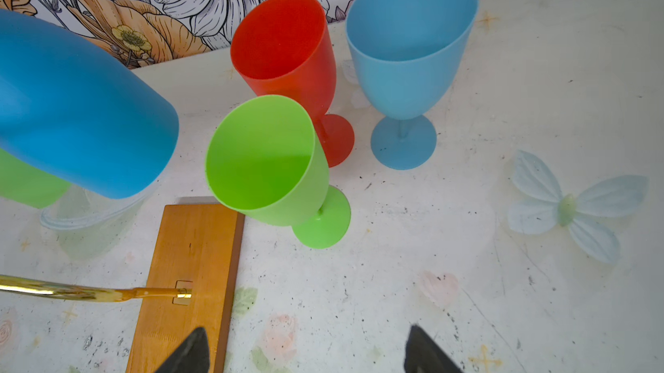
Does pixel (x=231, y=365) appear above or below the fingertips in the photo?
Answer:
Pixel (x=231, y=365) appears below the fingertips in the photo.
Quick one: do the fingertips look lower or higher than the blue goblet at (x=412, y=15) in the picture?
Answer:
The fingertips are lower in the picture.
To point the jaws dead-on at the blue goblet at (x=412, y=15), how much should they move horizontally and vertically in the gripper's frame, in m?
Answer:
Move 0.09 metres right and 0.11 metres up.
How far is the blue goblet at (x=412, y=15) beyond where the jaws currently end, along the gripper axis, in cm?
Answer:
20 centimetres ahead.
